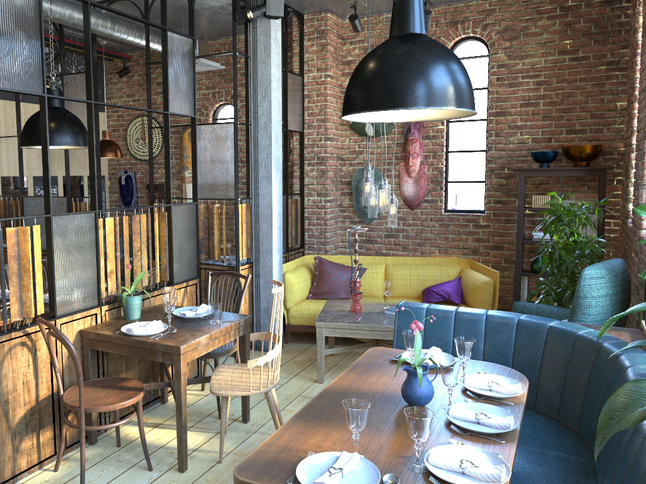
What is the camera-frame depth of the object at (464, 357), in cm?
263.1
